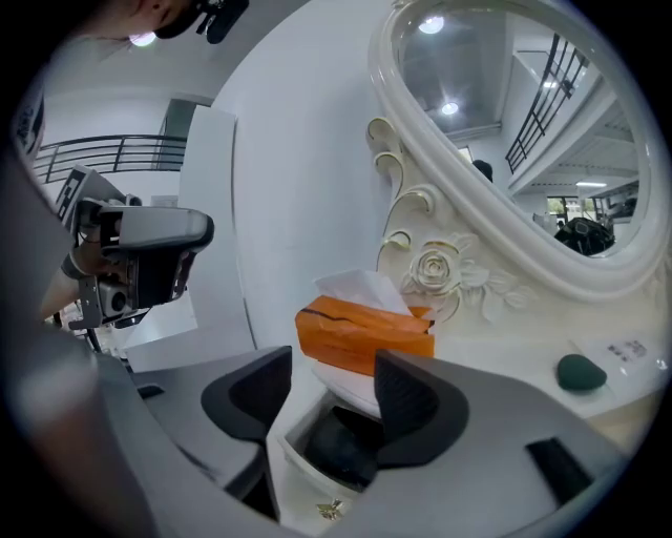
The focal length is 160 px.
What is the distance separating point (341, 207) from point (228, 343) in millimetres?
781

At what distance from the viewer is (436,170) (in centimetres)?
15.6

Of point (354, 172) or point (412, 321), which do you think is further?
point (354, 172)

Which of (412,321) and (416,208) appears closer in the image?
(412,321)

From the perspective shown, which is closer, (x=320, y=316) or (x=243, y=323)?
(x=320, y=316)

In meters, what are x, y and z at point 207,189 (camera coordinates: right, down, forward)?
(-0.577, -0.344, 0.550)

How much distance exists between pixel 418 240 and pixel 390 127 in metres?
0.166

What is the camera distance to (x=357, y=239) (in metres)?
0.277

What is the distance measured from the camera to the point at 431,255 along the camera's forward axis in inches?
6.88

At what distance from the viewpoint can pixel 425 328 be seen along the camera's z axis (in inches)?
5.16

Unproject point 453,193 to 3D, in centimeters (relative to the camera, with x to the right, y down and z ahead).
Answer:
(13.5, -8.5, 15.1)

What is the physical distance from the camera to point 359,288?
0.570 ft

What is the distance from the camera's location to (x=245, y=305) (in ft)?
2.274

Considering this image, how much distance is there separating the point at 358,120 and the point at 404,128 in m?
0.127

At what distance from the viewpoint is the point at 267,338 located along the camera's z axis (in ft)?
1.965

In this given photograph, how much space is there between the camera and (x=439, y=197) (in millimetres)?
164

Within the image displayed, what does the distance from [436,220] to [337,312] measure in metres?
0.164
